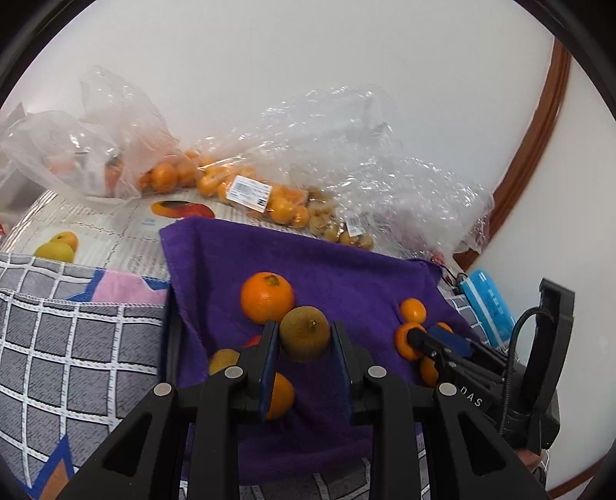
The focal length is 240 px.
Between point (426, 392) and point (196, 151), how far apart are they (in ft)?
1.226

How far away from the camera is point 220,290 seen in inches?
7.63

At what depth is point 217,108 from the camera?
282 millimetres

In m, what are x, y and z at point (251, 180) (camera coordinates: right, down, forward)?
(-0.069, -0.115, 0.295)

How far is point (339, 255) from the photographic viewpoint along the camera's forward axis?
0.901ft

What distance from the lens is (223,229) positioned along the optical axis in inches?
8.28

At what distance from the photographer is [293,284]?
9.42 inches

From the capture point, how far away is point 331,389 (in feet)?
0.555

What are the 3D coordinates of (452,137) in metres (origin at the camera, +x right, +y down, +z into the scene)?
(0.322, -0.281, 0.380)

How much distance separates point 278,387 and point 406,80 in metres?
0.476

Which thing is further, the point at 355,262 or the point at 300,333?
the point at 355,262

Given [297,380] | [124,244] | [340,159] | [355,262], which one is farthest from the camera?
[340,159]

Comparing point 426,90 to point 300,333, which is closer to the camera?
point 300,333

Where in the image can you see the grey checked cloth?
(70, 339)

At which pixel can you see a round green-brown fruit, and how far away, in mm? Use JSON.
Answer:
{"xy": [305, 339], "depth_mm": 106}

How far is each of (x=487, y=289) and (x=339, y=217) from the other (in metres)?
0.317

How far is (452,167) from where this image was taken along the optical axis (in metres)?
0.435

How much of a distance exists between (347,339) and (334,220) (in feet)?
0.824

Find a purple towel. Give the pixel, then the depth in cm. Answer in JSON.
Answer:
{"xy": [347, 277], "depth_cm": 28.2}

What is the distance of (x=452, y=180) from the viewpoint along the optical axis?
0.846ft
